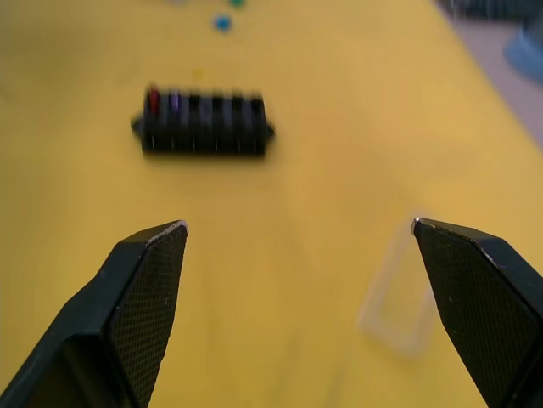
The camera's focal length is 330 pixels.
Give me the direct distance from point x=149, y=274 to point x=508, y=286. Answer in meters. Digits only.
0.073

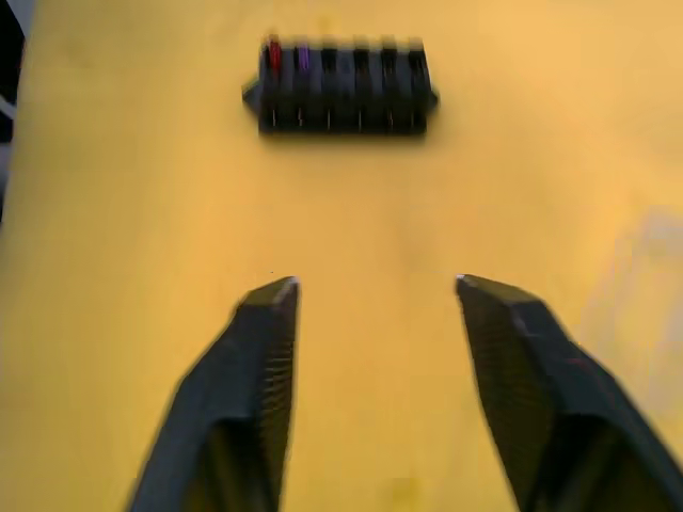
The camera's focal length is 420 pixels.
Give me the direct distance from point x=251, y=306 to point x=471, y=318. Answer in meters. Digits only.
0.050

